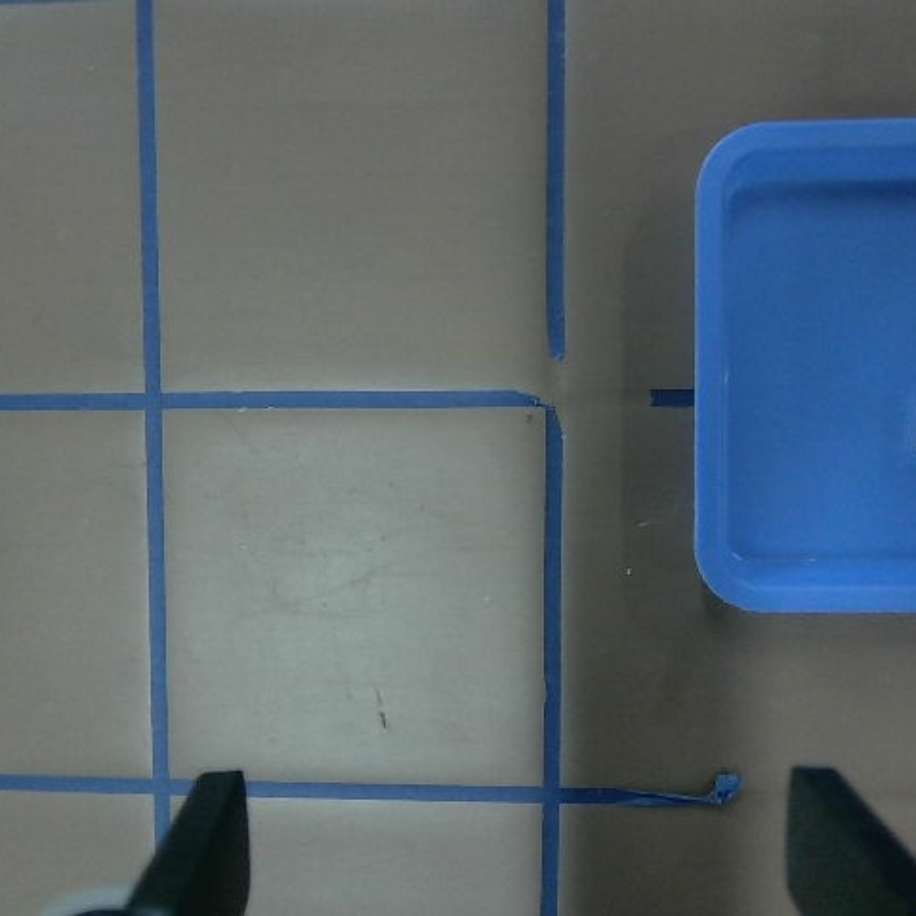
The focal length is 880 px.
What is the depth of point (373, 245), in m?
0.525
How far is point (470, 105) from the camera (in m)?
0.516
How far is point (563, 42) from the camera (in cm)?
51.1
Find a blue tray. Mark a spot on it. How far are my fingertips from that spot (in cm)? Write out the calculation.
Where the fingertips would meet: pixel (522, 779), depth: about 16.0 cm
Blue tray: pixel (878, 256), depth: about 50.6 cm
Forward = object depth - fingertip depth = 50.6 - 16.0 = 34.6 cm
Right of the fingertips: about 23.1 cm
Down from the fingertips: about -17.5 cm
Straight-line distance = sqrt(forward^2 + right^2 + down^2) = sqrt(34.6^2 + 23.1^2 + (-17.5)^2) = 45.1 cm
